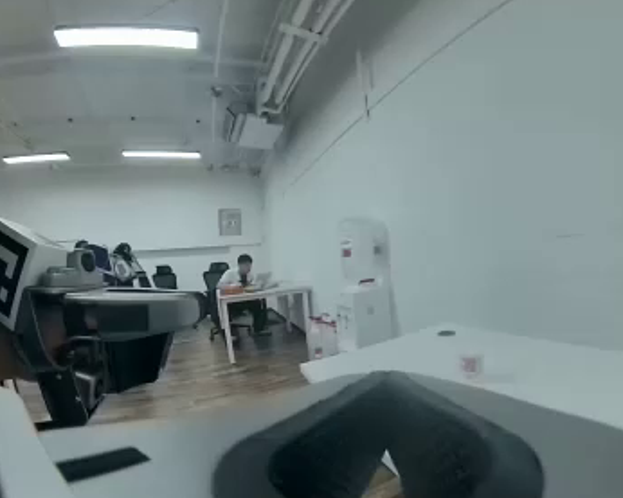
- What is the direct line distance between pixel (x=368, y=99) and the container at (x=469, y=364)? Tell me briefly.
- The container at (x=469, y=364) lies at a distance from pixel (x=368, y=99) of about 6.3 ft.
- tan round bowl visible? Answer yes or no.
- No
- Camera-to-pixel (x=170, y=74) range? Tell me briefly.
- From the viewpoint of this photo, pixel (x=170, y=74) is 9.6 ft away.
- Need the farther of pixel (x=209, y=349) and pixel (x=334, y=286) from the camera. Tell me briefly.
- Comparing pixel (x=209, y=349) with pixel (x=334, y=286), the object at greater depth is pixel (x=209, y=349).
